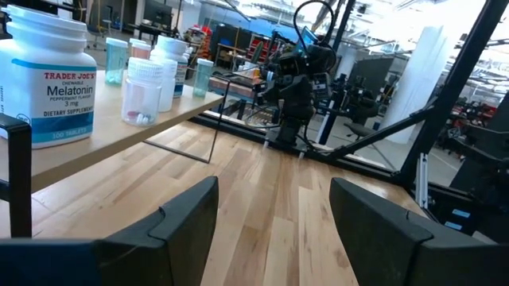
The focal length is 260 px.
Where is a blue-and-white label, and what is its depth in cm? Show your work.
Position in the image: (50, 98)
Opposite edges: (45, 142), (53, 65)
Size in the image = sqrt((53 - 45)^2 + (142 - 65)^2) = 77 px
Real size ≈ 5.1 cm
Distance = focal length * real size / size in the image = 260 * 5.1 / 77 = 17.2 cm
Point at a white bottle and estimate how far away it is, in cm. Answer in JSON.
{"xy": [48, 68], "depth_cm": 15.4}
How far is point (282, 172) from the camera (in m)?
0.613
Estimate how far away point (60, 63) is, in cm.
15.8
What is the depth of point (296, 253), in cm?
36.7
